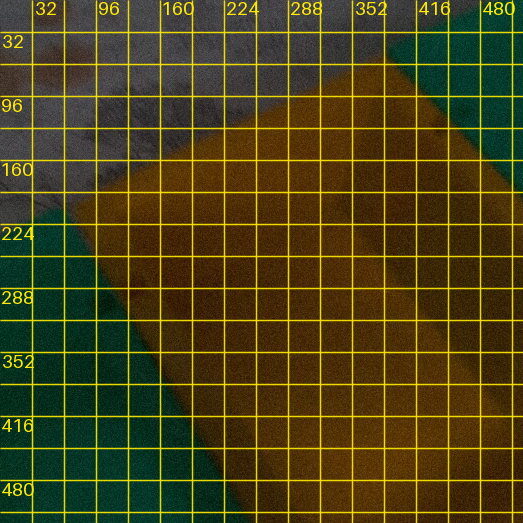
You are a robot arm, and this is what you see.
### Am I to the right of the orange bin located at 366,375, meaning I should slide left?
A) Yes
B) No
B)

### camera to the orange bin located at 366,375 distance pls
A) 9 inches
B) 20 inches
A)

